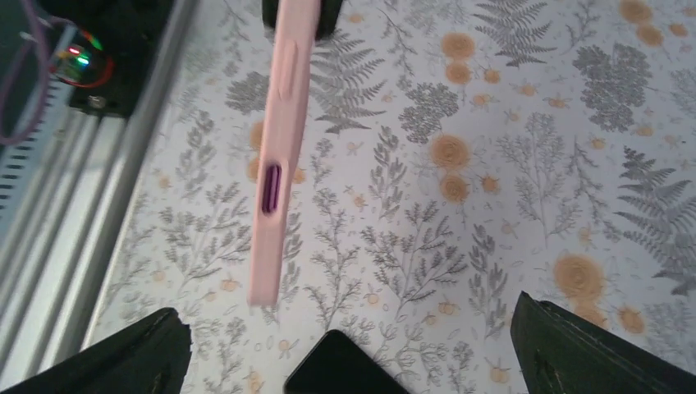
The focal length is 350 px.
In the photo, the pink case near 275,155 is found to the left of the gripper.
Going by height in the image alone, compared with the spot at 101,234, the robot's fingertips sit lower.
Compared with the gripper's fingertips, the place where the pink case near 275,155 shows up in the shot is higher.
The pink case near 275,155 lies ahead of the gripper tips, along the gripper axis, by 43 mm.
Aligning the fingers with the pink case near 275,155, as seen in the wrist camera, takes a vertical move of 34 mm up.
